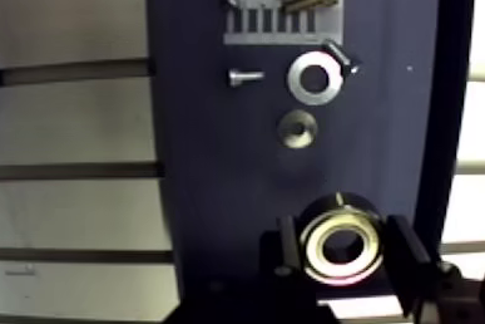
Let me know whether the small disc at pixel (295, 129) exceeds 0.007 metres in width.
yep
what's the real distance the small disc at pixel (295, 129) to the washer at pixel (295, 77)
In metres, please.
around 0.025 metres
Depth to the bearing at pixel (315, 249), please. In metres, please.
around 0.175 metres
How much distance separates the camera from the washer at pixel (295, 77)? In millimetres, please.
around 200 millimetres
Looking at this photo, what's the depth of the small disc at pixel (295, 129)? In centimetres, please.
around 21.3 centimetres
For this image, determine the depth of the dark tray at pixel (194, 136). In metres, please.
around 0.214 metres
